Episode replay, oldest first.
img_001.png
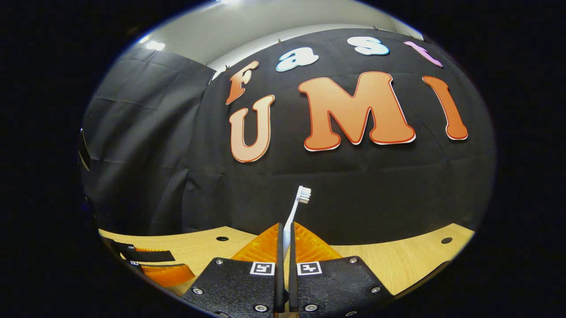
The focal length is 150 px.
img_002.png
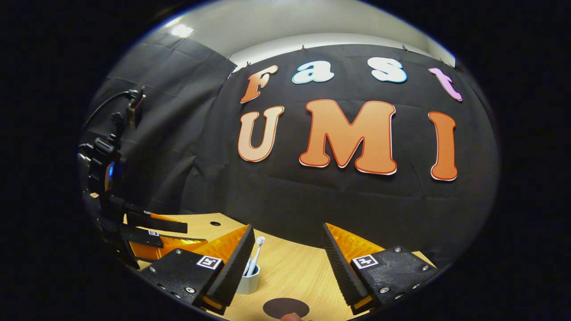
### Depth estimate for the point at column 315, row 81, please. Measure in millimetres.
566 millimeters

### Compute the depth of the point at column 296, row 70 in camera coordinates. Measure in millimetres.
641 millimeters

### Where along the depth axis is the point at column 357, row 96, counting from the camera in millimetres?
450 millimeters

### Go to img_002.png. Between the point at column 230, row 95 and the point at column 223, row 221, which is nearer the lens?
the point at column 223, row 221

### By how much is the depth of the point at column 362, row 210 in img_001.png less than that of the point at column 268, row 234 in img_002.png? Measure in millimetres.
220 millimeters

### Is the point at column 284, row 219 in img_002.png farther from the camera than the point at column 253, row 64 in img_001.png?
no

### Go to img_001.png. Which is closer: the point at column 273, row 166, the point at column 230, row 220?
the point at column 273, row 166

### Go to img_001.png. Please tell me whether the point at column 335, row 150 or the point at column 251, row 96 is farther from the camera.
the point at column 251, row 96

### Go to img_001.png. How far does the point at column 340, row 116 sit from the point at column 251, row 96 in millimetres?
466 millimeters

